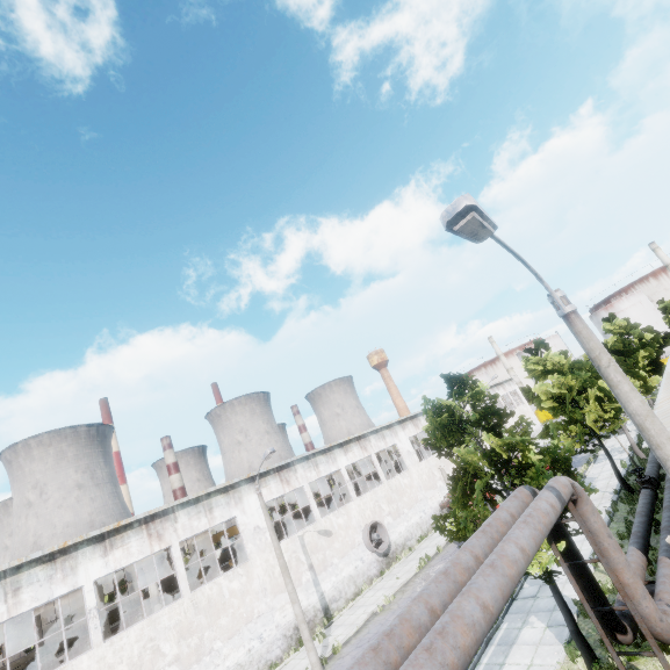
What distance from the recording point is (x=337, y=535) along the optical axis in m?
27.0

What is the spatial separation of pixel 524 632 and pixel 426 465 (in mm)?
23861

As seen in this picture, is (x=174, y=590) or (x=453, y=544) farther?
(x=174, y=590)

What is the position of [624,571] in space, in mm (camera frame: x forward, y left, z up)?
(9527, -7356, -6063)

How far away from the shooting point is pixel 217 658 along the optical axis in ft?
62.4

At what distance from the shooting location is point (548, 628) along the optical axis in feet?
44.2

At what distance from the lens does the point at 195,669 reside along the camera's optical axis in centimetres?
1827

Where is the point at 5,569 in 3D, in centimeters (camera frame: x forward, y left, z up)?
(1588, 1413, -1009)

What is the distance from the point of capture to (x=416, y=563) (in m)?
26.7

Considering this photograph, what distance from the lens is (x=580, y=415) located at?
23.6m

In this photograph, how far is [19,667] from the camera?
26.5 meters

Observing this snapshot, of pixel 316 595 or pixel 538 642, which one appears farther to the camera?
pixel 316 595

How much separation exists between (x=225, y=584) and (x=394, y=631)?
1922cm

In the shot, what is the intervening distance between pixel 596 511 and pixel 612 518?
42.6 ft

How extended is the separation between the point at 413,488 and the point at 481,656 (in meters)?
21.3

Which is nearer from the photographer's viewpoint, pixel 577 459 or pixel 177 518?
pixel 177 518

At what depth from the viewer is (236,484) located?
24.3 metres

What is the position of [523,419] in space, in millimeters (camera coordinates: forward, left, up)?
(12640, -6368, -2915)

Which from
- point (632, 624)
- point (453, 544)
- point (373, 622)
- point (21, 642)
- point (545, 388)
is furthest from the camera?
point (21, 642)

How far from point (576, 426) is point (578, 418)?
25.1 inches

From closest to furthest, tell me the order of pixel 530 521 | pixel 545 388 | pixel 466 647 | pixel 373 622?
pixel 466 647 → pixel 530 521 → pixel 373 622 → pixel 545 388

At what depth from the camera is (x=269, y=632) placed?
21119mm

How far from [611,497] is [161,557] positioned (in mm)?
37055
